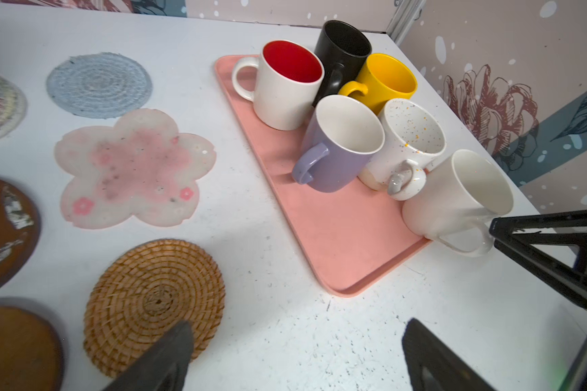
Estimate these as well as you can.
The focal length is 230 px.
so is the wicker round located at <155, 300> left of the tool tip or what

Yes.

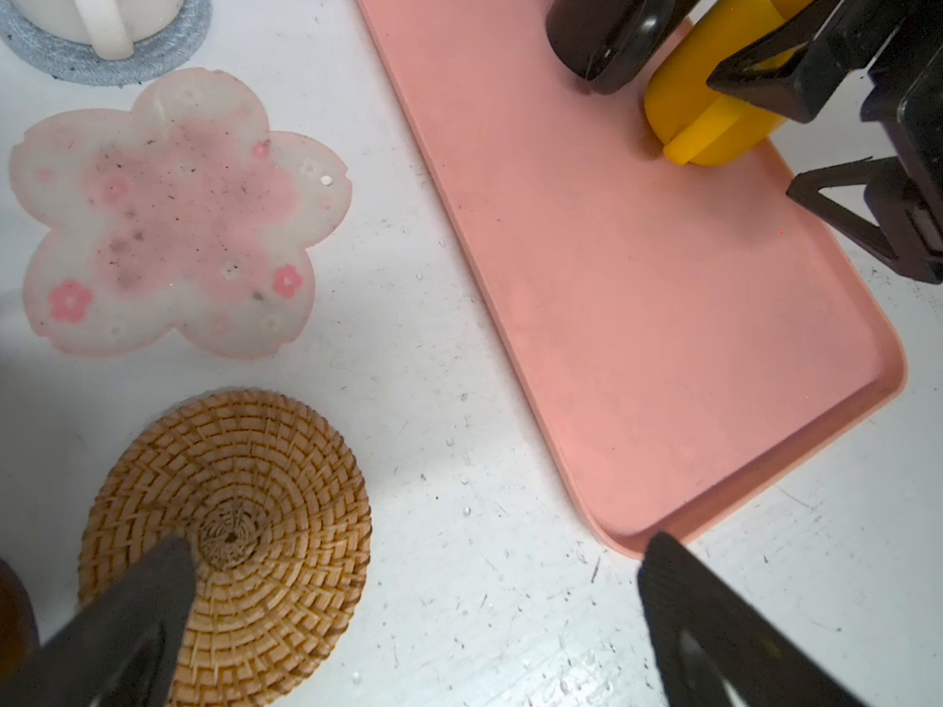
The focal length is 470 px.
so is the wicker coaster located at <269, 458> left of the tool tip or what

Yes.

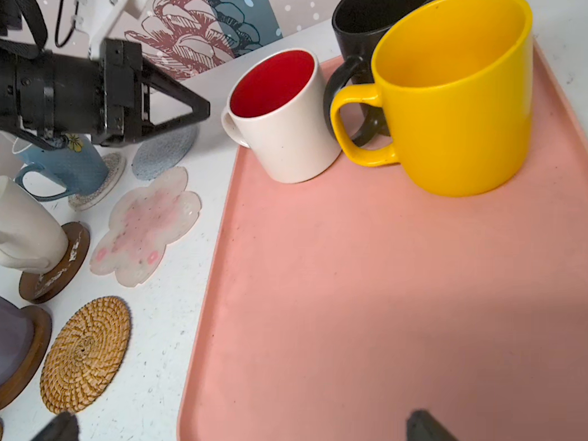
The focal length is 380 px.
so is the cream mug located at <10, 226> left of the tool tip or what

Yes.

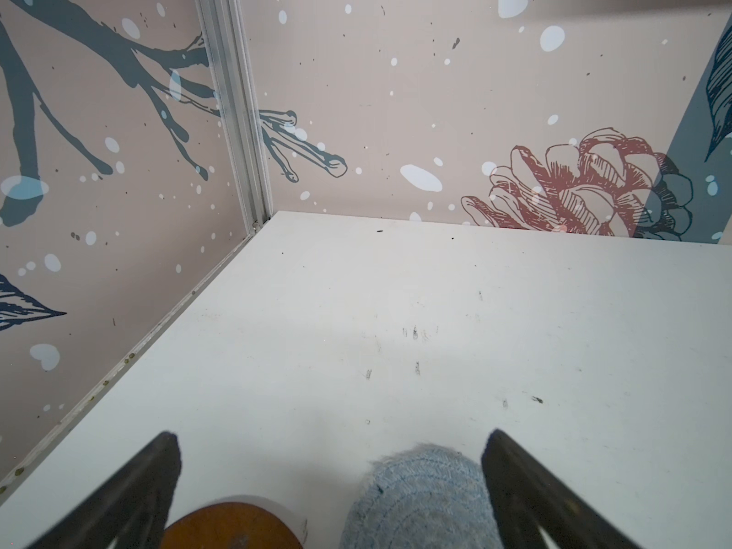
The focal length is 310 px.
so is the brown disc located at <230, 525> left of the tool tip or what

Yes.

